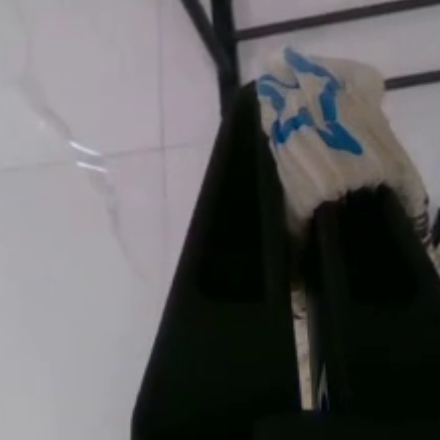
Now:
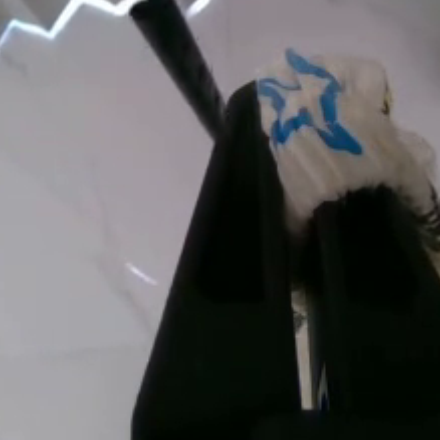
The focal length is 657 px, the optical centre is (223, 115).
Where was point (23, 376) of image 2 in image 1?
out of view
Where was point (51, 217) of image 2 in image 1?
out of view
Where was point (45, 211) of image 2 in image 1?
out of view
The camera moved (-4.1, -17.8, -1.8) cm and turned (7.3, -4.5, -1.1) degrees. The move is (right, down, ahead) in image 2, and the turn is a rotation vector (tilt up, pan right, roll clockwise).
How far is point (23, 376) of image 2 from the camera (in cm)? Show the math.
Match in image 1: out of view, so can't triangulate
Depth by eye: about 116.9 cm
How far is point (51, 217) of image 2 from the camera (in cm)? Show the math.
Match in image 1: out of view, so can't triangulate
Depth by eye: about 130.7 cm
